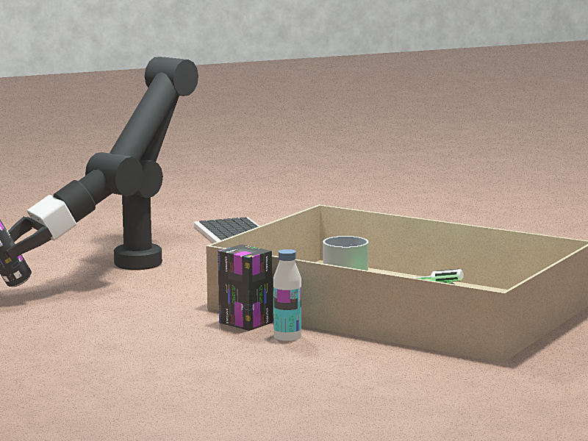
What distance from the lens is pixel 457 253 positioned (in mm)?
2919

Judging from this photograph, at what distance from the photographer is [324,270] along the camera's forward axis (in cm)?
261.7

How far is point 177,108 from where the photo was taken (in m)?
5.058

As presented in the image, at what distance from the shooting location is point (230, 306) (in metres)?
2.658

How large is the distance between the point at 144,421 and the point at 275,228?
2.623 feet

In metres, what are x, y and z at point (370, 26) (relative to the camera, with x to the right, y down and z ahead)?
(0.330, -0.840, 6.456)

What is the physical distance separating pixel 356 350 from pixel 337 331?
107 mm

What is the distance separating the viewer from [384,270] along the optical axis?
301.3 cm

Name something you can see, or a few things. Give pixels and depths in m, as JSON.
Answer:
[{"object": "box", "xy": [245, 287], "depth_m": 2.626}, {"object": "screwdriver", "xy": [445, 275], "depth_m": 2.799}]

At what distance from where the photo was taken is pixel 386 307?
2.563 m

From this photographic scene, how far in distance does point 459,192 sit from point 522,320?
125.8cm

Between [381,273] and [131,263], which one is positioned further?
[131,263]

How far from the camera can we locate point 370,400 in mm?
2292

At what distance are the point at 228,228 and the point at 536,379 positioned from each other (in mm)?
1093

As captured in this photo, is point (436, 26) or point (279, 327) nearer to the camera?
point (279, 327)

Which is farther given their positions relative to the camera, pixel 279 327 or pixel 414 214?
pixel 414 214

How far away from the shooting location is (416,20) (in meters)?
6.546

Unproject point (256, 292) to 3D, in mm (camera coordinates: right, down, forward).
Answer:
(-67, 127, 2636)
